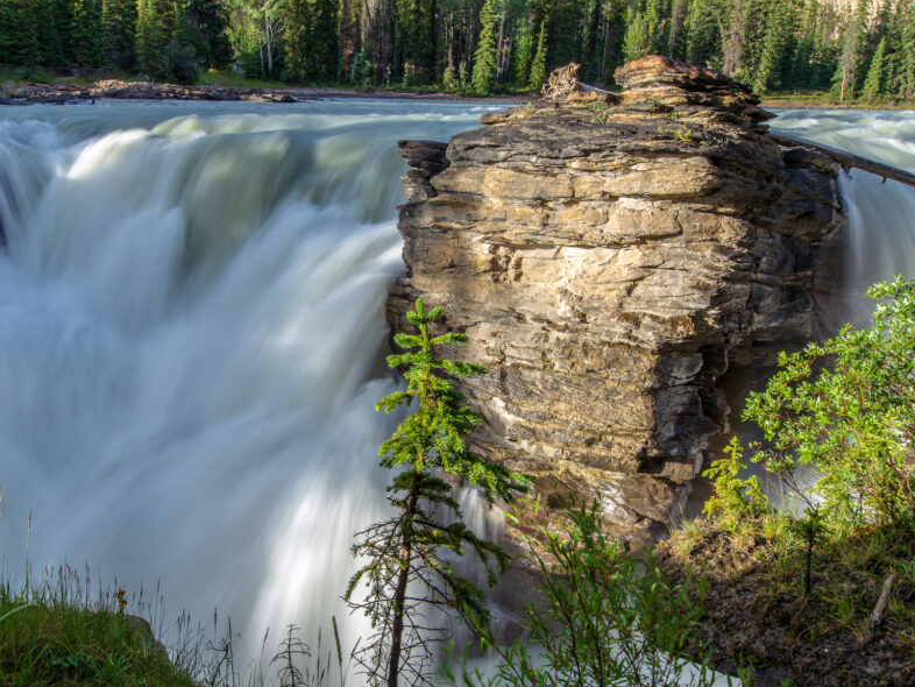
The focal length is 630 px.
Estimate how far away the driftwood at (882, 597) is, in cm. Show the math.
Opposite edges: (893, 574), (872, 627)
Real size ≈ 31.9 cm
Size in the image = √((893 - 872)² + (627 - 574)²) = 57 px
Distance = focal length · real size / size in the image = 630 · 31.9 / 57 = 352.6 cm
